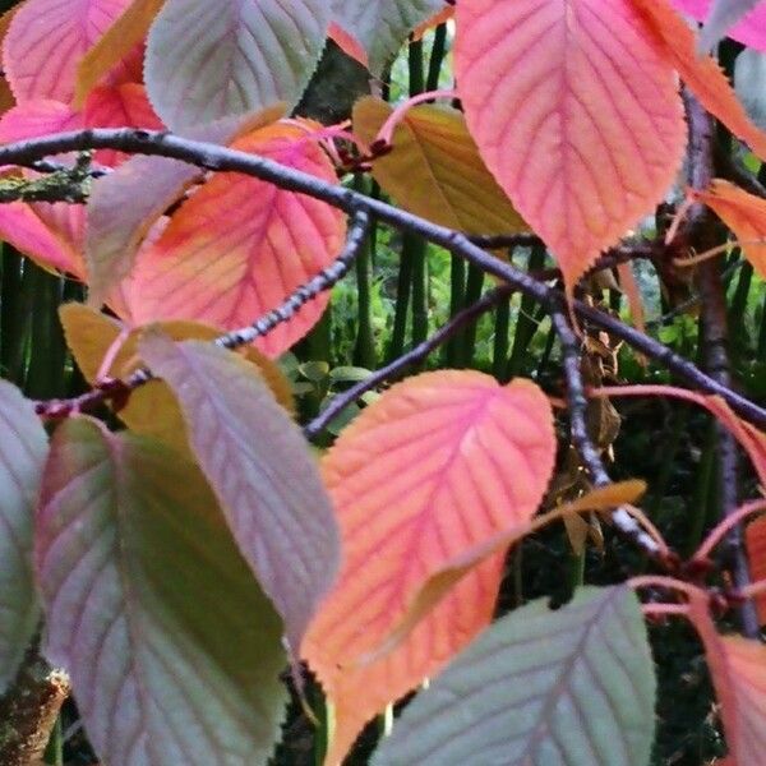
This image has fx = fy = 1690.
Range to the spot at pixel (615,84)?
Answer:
It's 476 mm away.
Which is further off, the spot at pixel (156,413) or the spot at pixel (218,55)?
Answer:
The spot at pixel (218,55) is the farther one.
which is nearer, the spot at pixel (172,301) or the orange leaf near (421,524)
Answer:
The orange leaf near (421,524).
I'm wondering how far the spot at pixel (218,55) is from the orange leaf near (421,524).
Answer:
My estimate is 207 mm.
